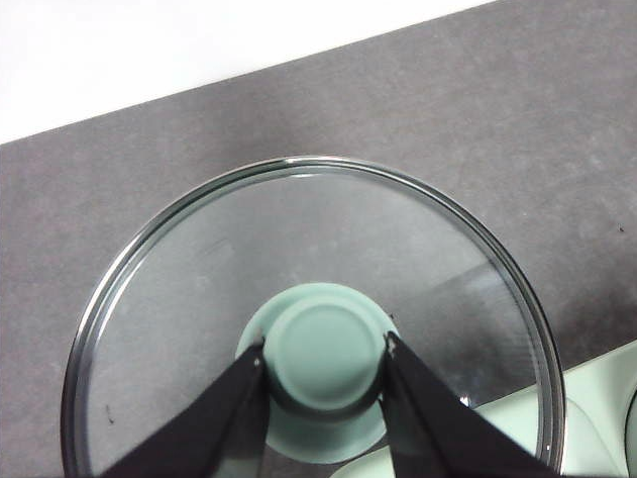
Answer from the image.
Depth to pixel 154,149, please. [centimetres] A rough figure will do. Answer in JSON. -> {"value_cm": 44}
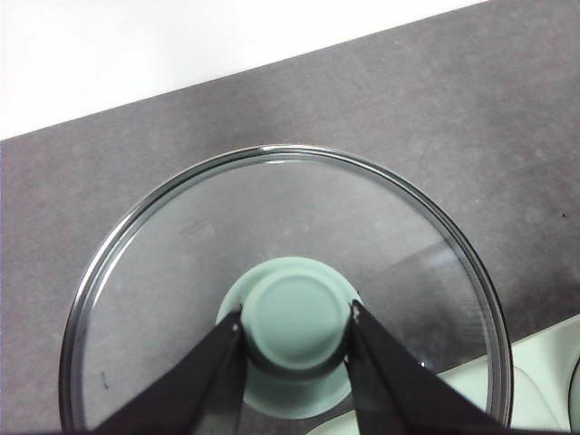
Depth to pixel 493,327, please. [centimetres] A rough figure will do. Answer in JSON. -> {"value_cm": 15}
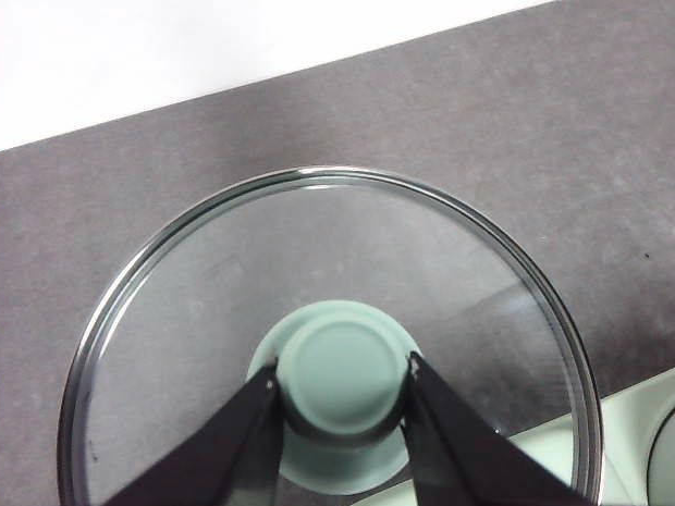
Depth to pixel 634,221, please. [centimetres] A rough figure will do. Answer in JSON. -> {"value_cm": 42}
